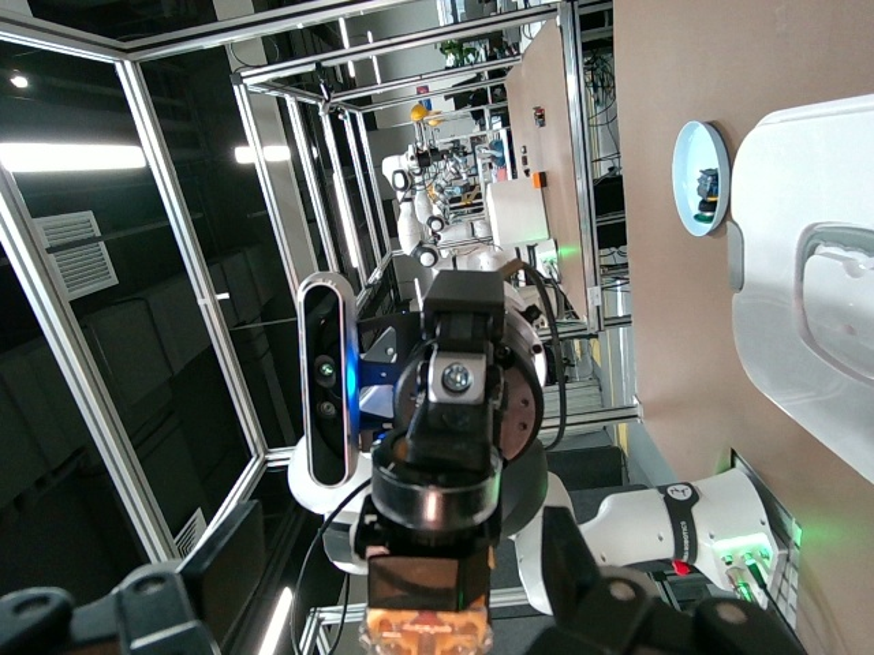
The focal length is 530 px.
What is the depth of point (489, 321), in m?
0.22
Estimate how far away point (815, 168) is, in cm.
34.1
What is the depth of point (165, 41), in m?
1.27
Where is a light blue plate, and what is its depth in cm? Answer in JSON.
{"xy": [699, 149], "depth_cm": 84.1}
